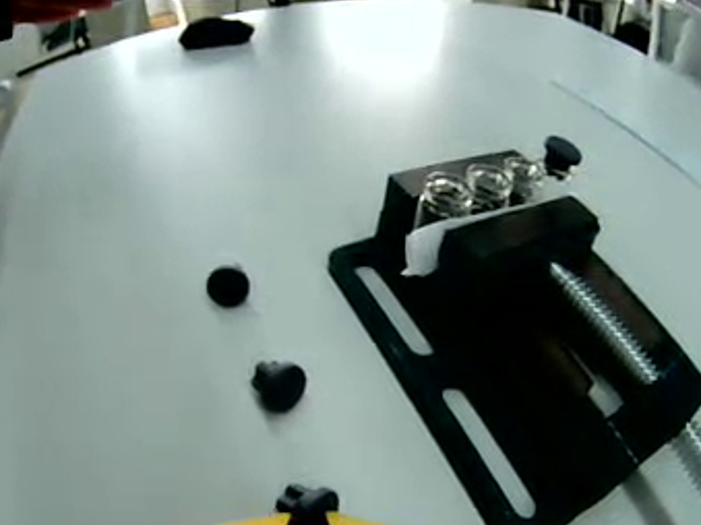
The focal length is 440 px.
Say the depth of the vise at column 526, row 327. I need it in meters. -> 0.16
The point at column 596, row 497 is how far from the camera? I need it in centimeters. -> 11
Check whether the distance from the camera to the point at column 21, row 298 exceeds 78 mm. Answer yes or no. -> Yes
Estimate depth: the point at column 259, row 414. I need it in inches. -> 6
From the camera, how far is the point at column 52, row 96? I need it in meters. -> 0.41
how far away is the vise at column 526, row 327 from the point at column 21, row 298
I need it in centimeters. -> 24
